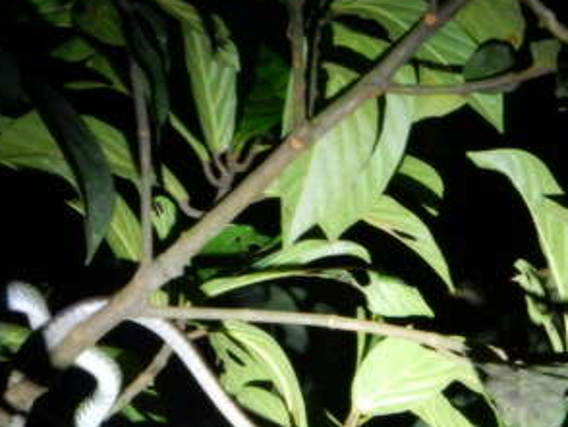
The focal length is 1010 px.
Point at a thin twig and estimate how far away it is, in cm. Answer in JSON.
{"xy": [312, 319], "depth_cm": 54.3}
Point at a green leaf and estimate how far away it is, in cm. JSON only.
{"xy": [547, 225], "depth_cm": 60.4}
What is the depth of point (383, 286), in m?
0.656
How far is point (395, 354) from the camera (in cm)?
64.5
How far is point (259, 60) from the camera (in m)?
0.659
